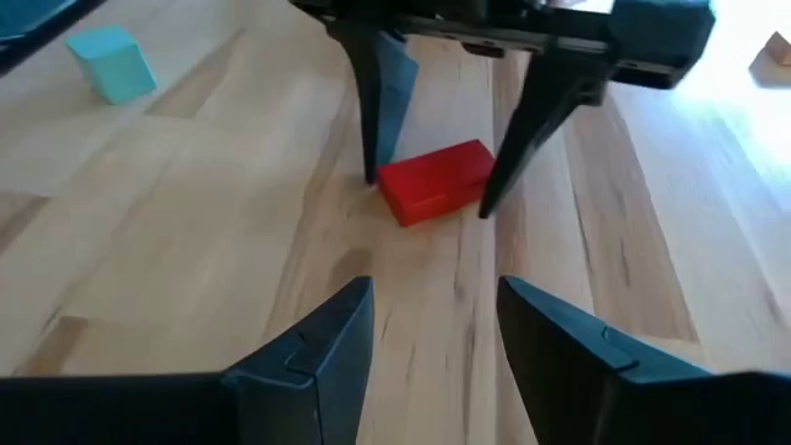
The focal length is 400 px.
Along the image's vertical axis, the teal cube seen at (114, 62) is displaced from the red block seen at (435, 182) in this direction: up.
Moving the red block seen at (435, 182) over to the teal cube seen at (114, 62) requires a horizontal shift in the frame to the left.
